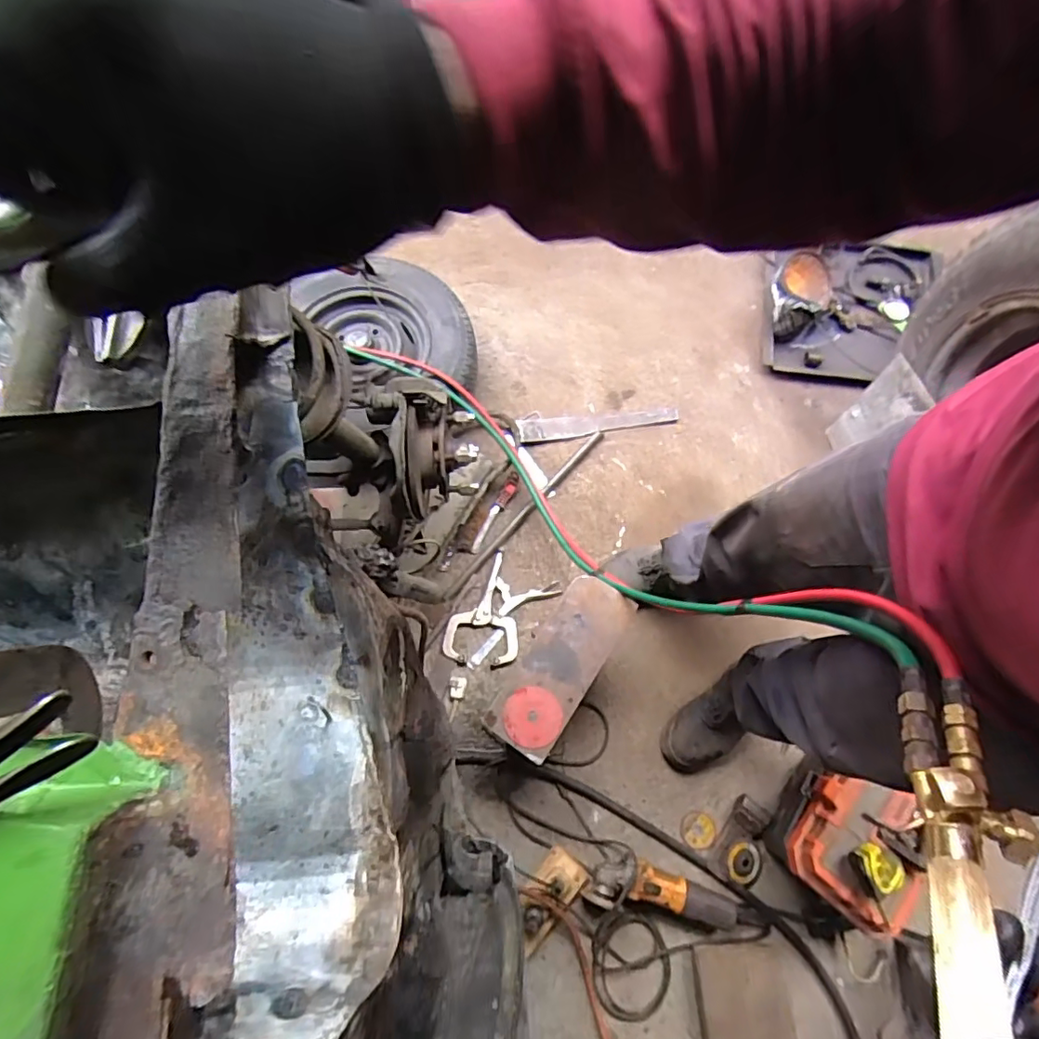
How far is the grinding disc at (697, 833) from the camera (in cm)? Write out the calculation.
Edge pixels: (700, 811), (700, 851)
True size ≈ 8.1 cm
Size in the image = 851 − 811 = 40 px
Focal length ≈ 560 px
Depth = focal length × true size / size in the image = 560 × 8.1 / 40 = 113.4 cm
